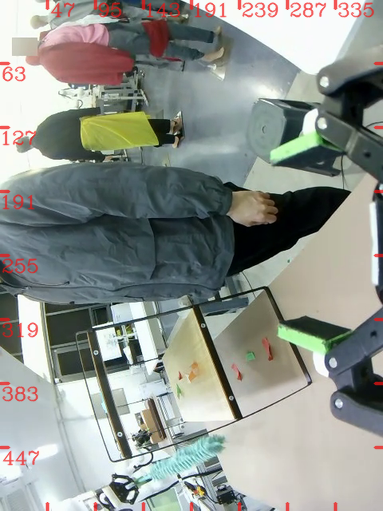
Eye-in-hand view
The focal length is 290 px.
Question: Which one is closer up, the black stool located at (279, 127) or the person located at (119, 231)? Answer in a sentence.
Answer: Comparing the black stool located at (279, 127) and the person located at (119, 231), the smaller distance from the camera belongs to the person.

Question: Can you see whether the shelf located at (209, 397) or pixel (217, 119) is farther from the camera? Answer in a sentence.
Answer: Comparing pixel (217, 119) and the shelf located at (209, 397), the more distant object is pixel (217, 119).

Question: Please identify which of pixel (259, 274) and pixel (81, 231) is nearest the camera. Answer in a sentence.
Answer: Between pixel (259, 274) and pixel (81, 231), the one closer to the camera is pixel (81, 231).

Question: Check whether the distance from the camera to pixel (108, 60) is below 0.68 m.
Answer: no

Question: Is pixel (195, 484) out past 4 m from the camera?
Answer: no

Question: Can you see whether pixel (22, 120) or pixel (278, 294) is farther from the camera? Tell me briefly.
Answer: For pixel (22, 120) versus pixel (278, 294), the deeper object is pixel (22, 120).

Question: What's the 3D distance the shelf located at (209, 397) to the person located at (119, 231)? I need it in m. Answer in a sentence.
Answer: The direct distance between the shelf located at (209, 397) and the person located at (119, 231) works out to 0.38 m.

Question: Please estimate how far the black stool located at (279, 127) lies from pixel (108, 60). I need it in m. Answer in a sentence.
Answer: The straight-line distance between the black stool located at (279, 127) and pixel (108, 60) is 1.42 m.

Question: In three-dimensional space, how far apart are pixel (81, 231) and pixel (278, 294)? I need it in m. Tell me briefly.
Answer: The Euclidean distance from pixel (81, 231) to pixel (278, 294) measures 0.41 m.

